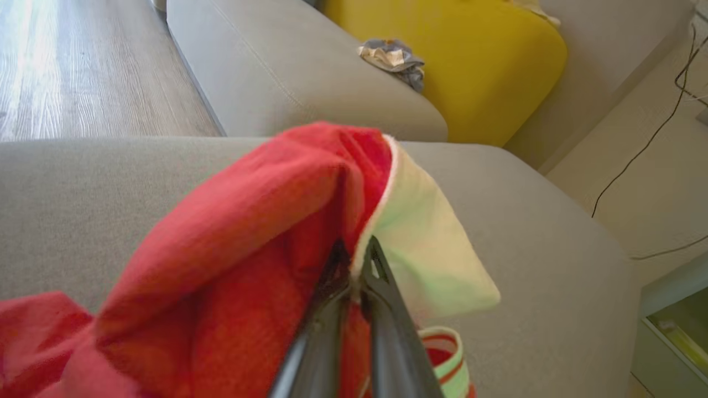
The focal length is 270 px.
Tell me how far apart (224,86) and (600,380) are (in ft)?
2.683

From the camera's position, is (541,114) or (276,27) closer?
(276,27)

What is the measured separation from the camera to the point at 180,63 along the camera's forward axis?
1069 millimetres

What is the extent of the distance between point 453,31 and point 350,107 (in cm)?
49.5

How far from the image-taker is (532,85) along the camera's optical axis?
0.780m

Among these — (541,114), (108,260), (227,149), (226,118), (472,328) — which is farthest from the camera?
(541,114)

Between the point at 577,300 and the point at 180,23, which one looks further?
the point at 180,23

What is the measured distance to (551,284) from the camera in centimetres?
33.3

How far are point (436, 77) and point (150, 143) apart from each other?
0.782 meters

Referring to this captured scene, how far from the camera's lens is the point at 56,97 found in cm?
72.3

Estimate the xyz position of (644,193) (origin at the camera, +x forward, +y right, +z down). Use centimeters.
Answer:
(84.0, 92.5, -2.4)

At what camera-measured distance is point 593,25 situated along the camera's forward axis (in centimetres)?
73.3

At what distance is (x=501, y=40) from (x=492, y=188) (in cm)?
48.6

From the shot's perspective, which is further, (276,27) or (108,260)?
(276,27)

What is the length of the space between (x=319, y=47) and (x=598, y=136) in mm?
931

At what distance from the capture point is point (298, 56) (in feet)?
2.001

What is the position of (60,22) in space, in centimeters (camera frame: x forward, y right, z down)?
(97.3, -111.6, -67.8)

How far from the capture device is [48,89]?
72.8 centimetres

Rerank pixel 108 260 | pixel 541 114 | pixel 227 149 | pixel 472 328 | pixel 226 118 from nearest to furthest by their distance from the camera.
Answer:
pixel 108 260
pixel 472 328
pixel 227 149
pixel 226 118
pixel 541 114

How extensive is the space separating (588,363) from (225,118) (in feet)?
2.553

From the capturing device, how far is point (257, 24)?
683mm

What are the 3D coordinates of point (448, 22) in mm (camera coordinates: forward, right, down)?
(796, 279, -521)

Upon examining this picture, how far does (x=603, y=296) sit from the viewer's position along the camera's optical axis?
366mm
